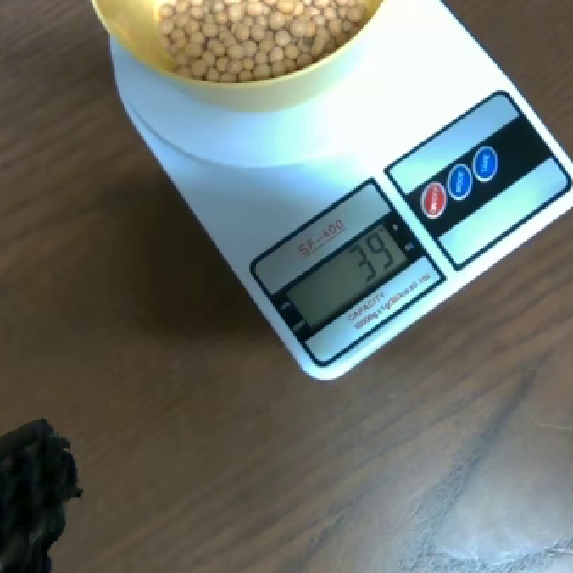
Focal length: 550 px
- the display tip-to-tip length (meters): 0.051
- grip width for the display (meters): 0.018
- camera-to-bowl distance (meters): 0.215
